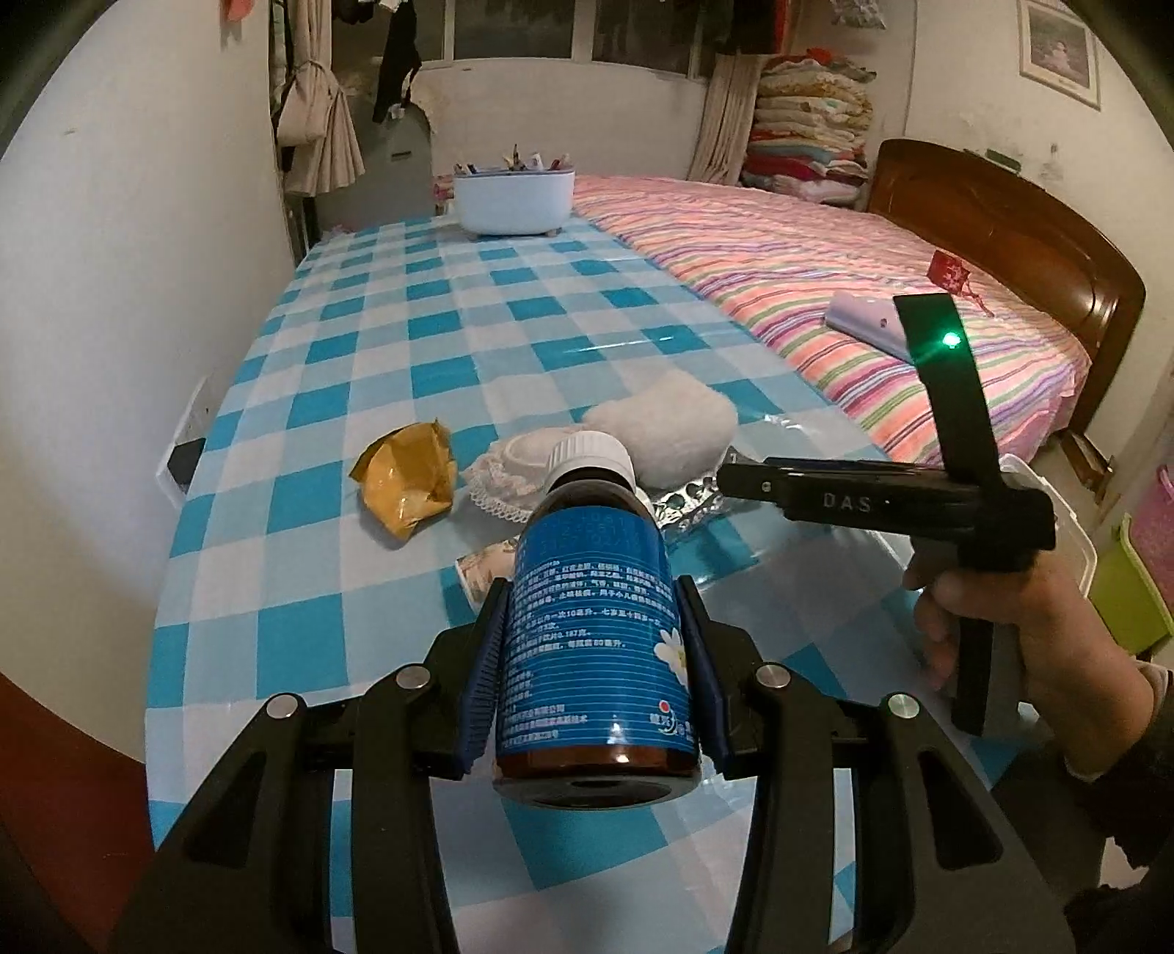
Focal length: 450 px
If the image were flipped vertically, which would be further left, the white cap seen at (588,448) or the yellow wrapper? the yellow wrapper
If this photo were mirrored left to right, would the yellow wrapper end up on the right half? yes
